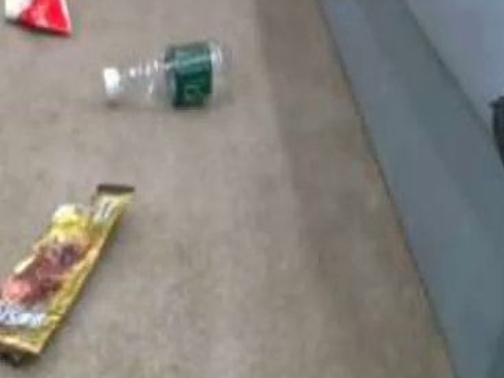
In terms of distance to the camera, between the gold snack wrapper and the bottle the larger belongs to the bottle.
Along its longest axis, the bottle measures 16.3 centimeters.
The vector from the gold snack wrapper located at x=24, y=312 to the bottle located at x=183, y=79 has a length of 37.0 centimeters.
